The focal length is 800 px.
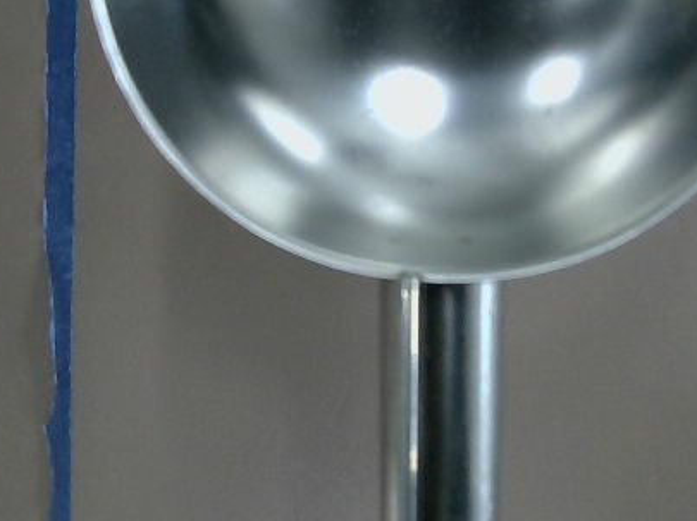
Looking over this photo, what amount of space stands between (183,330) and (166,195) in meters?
0.05

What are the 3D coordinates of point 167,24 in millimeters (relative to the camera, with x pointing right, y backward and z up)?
(-28, -120, 36)

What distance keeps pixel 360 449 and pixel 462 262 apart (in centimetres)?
19.0

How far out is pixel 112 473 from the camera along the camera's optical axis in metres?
0.29

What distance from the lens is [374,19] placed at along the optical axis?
13.3 centimetres

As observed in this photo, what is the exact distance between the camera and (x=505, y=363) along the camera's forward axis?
28.2 centimetres

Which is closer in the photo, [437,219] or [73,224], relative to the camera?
[437,219]

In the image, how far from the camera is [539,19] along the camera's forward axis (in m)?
0.13

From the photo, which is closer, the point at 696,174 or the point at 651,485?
the point at 696,174

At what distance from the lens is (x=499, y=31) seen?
0.430ft

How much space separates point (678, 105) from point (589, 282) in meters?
0.16

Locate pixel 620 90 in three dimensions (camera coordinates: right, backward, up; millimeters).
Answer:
(43, -125, 27)

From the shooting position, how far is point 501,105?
129 millimetres

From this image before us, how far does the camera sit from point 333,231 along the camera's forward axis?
0.12 metres

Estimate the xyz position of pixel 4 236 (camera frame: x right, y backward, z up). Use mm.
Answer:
(-116, -271, 8)

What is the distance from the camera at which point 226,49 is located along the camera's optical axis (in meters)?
0.13

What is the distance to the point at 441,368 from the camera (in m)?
0.11

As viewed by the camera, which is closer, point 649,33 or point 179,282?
point 649,33

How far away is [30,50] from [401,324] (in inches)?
7.75

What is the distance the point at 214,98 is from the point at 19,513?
0.23 m

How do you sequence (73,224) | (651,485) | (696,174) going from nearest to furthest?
(696,174) → (73,224) → (651,485)

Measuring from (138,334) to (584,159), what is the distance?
195 mm

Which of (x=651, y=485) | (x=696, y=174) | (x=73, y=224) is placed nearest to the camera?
(x=696, y=174)
